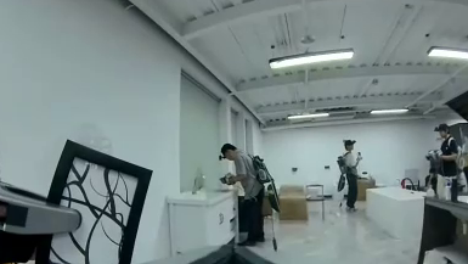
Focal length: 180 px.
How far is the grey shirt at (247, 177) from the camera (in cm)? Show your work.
True span ≈ 68.8 cm
Edge pixels: (237, 150), (255, 196)
Apparent span = √((255 − 237)² + (196 − 150)²) = 49 px
Depth = focal length × true span ÷ apparent span = 180 × 68.8 ÷ 49 = 252.7 cm
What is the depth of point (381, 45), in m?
2.216
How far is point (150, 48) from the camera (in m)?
1.796
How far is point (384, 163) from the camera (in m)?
4.458
